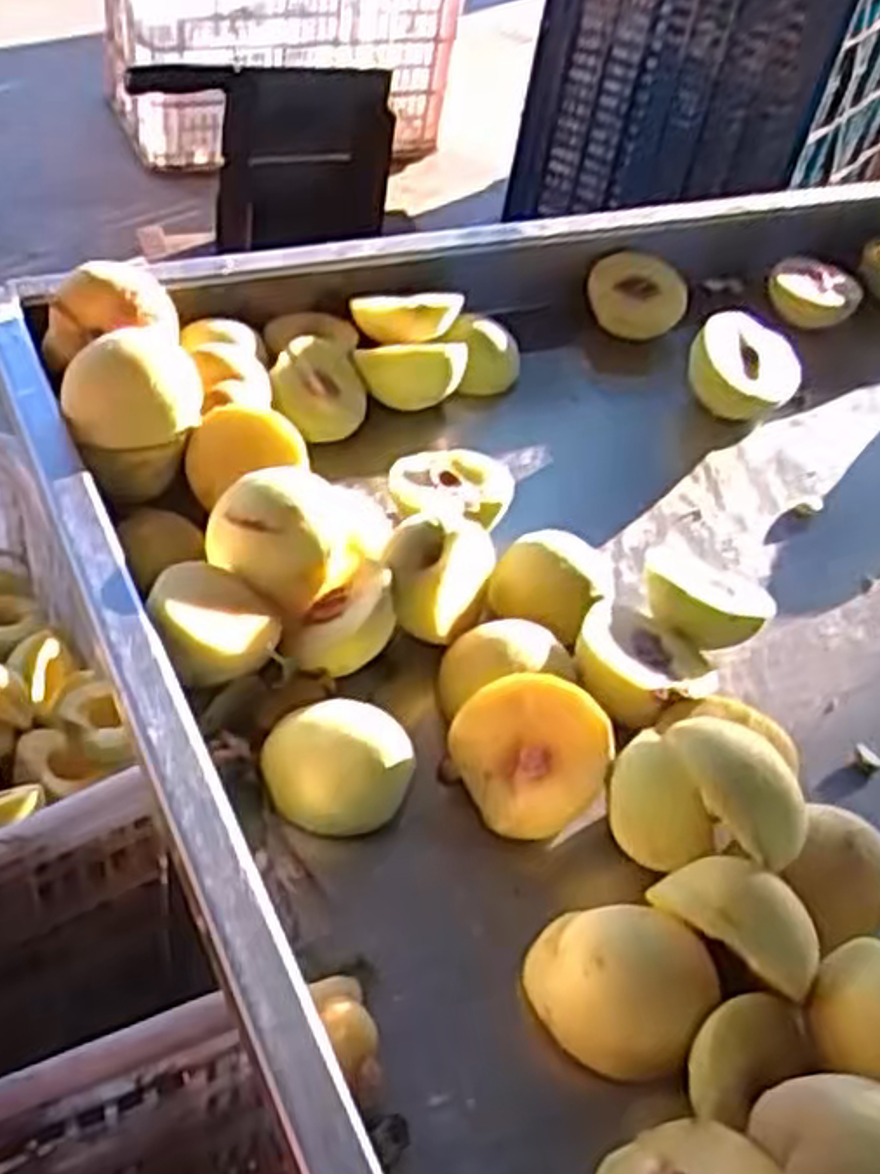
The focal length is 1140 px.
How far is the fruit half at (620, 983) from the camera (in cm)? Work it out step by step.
Endpoints: (523, 991), (720, 991)
Physical size ≈ 7.2 cm
Apparent size = 720 - 523 = 197 px
Distance from the camera = focal length * physical size / apparent size = 1140 * 7.2 / 197 = 41.7 cm
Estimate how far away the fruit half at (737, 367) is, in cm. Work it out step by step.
Endpoints: (687, 368), (802, 368)
Physical size ≈ 7.1 cm
Apparent size = 802 - 687 = 115 px
Distance from the camera = focal length * physical size / apparent size = 1140 * 7.1 / 115 = 70.4 cm
